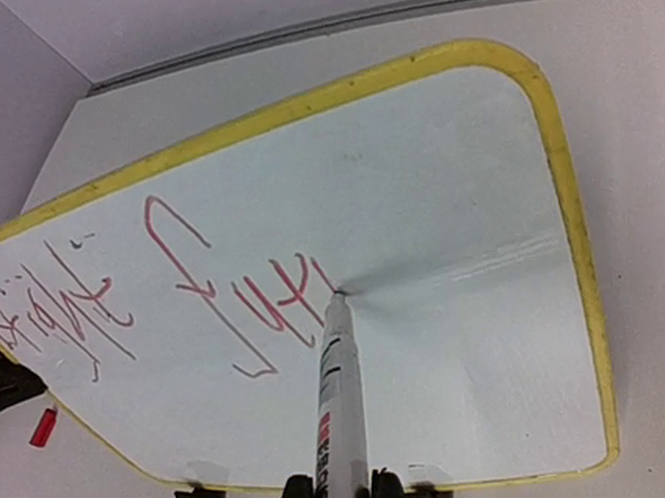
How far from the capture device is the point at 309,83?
0.488 metres

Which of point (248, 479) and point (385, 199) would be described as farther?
point (248, 479)

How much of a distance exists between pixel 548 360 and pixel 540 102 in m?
0.098

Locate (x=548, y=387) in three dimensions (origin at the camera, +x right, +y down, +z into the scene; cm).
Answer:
(8.0, 5.2, 18.6)

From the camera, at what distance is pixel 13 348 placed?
0.863 ft

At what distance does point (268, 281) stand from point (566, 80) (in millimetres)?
286

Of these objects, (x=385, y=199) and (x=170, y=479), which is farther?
(x=170, y=479)

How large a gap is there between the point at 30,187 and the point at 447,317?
748 mm

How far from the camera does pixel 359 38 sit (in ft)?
1.585

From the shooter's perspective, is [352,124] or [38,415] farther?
[38,415]

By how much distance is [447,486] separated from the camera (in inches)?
10.06

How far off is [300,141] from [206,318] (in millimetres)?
90

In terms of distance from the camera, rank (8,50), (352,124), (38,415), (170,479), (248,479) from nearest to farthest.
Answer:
(352,124) → (248,479) → (170,479) → (38,415) → (8,50)

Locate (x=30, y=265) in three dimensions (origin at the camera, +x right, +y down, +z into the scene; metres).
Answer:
(-0.128, 0.008, 0.205)

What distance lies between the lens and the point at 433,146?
132mm

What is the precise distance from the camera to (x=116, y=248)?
184 mm

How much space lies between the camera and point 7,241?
0.200 m

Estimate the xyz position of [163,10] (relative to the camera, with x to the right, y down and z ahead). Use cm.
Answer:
(-20.9, -29.1, 59.7)

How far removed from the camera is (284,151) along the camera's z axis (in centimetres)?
14.2

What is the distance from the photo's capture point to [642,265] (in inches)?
10.66

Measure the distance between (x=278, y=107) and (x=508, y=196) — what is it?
64mm

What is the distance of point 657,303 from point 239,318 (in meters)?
0.220

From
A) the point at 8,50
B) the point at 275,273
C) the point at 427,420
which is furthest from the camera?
the point at 8,50
